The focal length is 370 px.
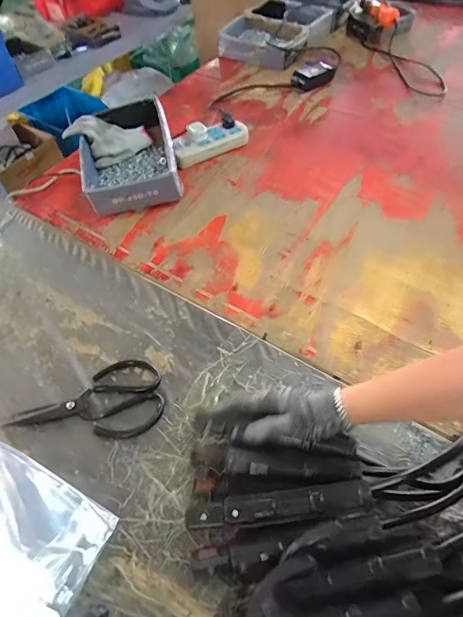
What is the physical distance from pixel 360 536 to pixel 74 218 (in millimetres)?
752

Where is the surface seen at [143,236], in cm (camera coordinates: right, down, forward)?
(-17.6, -14.6, 75.3)

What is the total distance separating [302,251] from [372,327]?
0.197m

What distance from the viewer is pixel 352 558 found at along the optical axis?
1.211 feet

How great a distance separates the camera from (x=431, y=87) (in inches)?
43.67

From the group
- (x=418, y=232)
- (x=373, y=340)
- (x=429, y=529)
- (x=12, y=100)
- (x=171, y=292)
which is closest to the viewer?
(x=429, y=529)

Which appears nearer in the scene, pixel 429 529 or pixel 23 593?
pixel 23 593

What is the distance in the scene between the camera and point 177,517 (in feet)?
1.492

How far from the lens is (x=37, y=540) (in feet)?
1.355

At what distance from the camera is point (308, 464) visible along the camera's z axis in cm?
43.4

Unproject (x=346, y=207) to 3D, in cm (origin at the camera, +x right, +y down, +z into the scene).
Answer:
(24.1, -21.1, 78.0)

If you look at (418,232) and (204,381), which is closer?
(204,381)

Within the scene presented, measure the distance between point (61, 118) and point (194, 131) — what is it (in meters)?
1.983

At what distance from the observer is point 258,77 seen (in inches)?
46.32

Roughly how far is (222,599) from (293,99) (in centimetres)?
115.9

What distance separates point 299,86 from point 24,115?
1.966 m

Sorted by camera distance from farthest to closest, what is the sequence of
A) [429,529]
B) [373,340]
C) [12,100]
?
[12,100] → [373,340] → [429,529]

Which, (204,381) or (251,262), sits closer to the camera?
(204,381)

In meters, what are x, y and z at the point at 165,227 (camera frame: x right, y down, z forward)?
(-0.137, -0.170, 0.780)

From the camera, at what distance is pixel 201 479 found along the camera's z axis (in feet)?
1.517

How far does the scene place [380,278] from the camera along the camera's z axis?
2.208 feet

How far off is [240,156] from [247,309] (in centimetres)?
46.7

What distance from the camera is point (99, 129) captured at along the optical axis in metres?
0.851
